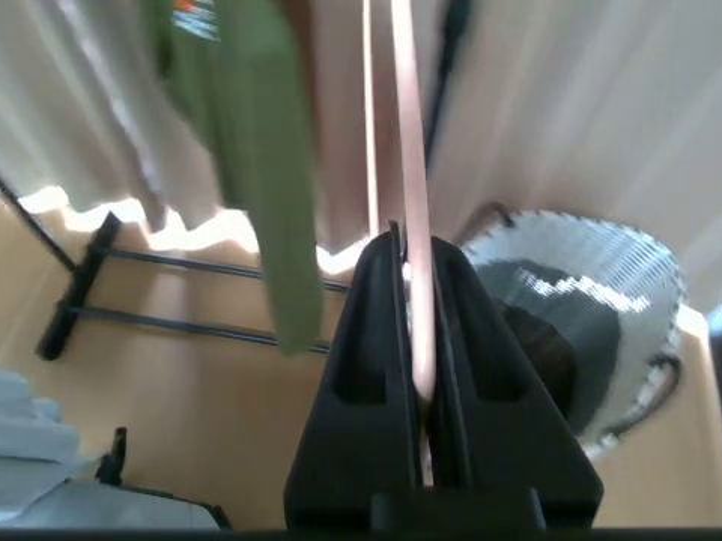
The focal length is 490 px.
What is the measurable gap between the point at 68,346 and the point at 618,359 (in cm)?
114.3

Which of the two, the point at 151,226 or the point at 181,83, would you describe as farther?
the point at 151,226

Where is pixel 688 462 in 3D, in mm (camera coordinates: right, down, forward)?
(730, 429, 1046)

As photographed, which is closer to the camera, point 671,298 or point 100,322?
point 671,298

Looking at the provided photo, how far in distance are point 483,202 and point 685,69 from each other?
1.358 feet

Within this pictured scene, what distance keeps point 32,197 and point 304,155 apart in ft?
3.705

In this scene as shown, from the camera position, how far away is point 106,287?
3.848ft

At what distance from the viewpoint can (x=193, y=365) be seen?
1097 mm

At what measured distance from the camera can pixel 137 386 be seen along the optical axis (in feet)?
3.522

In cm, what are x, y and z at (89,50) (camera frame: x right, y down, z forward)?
(-43.7, -35.5, 78.2)

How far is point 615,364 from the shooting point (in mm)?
800

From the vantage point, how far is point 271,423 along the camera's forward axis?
3.429ft

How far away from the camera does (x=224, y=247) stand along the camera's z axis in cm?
123.1

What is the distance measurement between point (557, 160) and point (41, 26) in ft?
2.886

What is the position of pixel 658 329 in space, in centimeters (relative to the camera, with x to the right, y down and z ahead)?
(45.2, 9.1, 72.0)

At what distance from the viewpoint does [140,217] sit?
49.09 inches

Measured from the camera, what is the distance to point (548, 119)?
791 mm

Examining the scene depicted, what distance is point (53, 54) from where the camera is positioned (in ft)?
2.651

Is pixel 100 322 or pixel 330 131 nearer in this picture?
pixel 330 131

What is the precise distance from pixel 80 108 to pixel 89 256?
363 millimetres

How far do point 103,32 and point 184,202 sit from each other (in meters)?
0.446
